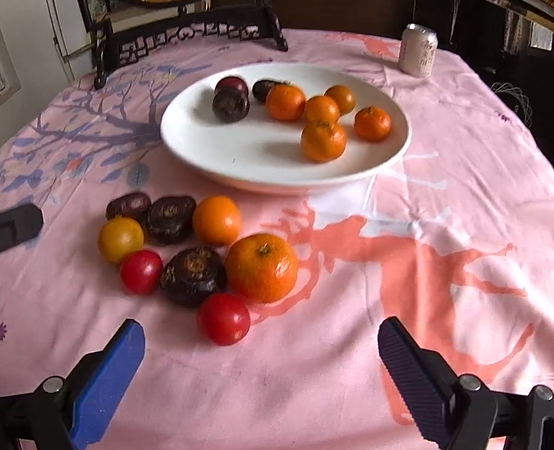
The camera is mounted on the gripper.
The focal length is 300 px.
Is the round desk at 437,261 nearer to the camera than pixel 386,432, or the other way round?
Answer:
Pixel 386,432.
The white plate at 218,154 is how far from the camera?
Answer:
About 28.1 cm.
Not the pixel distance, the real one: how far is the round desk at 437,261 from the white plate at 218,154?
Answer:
About 21.6 cm.
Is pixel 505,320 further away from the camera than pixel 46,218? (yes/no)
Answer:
No.
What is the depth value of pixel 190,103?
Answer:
About 32.4 cm.
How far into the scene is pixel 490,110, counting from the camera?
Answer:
About 35.9 cm.
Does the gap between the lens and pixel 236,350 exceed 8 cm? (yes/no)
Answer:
Yes.
